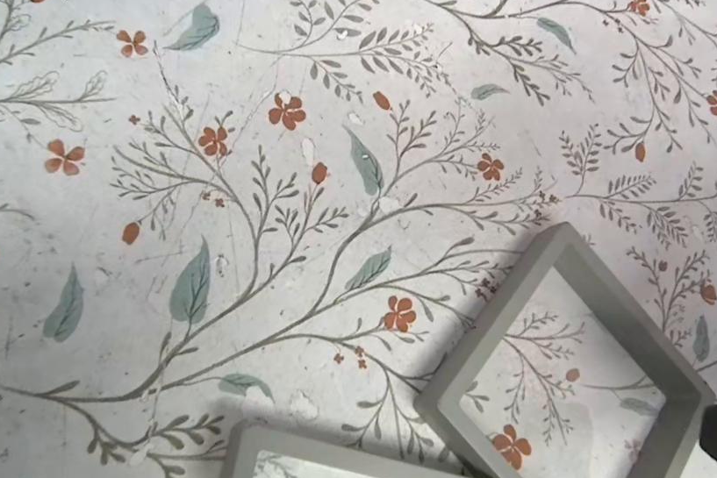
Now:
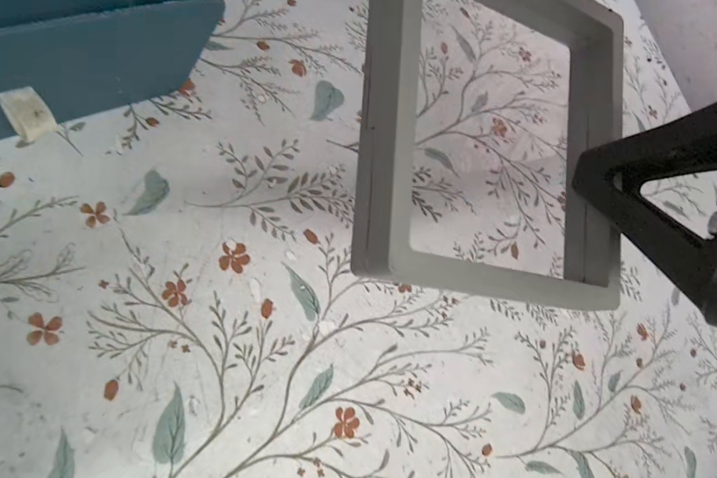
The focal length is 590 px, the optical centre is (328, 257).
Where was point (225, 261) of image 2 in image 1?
[276, 115]
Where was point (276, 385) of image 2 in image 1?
[321, 259]
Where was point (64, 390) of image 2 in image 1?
[79, 226]
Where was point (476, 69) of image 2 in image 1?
out of view
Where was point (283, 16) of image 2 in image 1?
out of view
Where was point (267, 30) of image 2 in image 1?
out of view
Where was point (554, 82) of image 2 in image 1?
out of view
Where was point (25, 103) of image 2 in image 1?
out of view
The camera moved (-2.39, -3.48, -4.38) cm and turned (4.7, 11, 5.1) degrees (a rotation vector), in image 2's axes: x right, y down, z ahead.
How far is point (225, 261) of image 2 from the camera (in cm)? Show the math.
In image 1: (276, 115)
Lens distortion: small, but non-square pixels can throw off triangulation
Depth ~ 29.2 cm
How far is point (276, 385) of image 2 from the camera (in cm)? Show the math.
In image 1: (321, 259)
Lens distortion: small, but non-square pixels can throw off triangulation
Depth ~ 28.3 cm
